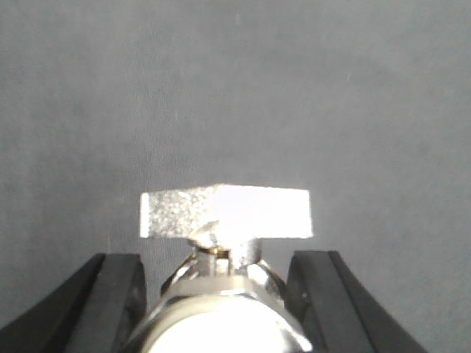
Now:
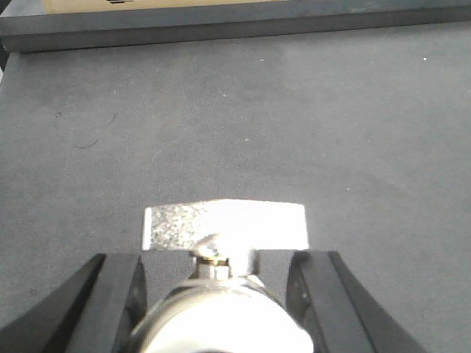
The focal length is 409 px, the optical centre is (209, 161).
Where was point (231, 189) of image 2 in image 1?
[221, 77]
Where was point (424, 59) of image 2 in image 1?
out of view
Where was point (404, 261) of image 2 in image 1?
[403, 152]
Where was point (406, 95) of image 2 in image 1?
out of view
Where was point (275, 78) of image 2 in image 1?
out of view
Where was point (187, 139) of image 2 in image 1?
[170, 17]
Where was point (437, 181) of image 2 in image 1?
[445, 67]
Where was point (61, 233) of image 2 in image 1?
[33, 125]
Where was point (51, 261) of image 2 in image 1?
[25, 155]
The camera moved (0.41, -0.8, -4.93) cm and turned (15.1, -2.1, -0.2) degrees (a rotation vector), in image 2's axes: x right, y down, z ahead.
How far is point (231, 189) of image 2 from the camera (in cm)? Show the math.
In image 1: (221, 77)
Lens distortion: small
Corrected for the turn = (221, 77) rotated by (-15.1, 2.1, 0.2) degrees = (236, 186)
Disparity in x = 236 - 231 = 5 px, too small to triangulate
Depth: about 59.9 cm
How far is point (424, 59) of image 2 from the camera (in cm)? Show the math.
In image 1: out of view, so can't triangulate
Depth: about 81.1 cm
